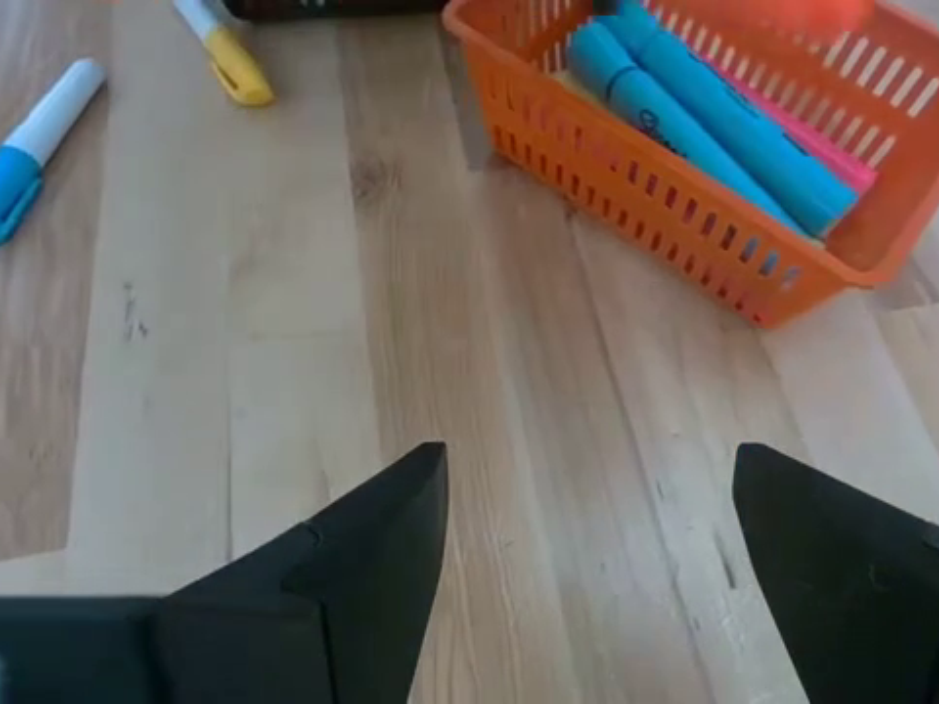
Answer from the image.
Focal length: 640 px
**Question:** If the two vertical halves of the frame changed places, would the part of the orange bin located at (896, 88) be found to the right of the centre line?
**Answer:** no

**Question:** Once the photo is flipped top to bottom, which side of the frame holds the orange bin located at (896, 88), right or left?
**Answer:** right

